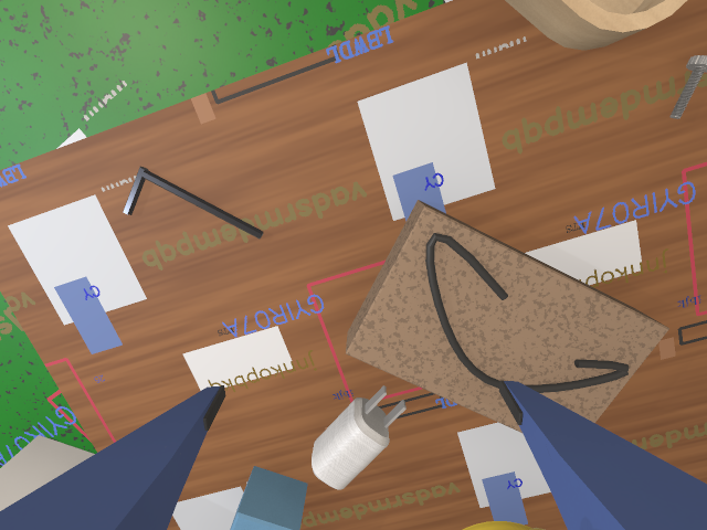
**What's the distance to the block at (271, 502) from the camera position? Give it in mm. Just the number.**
208

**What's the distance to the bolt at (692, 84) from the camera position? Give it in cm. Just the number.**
16.0

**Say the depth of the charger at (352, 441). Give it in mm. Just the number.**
188

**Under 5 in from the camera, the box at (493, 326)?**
no

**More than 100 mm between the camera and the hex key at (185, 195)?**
yes

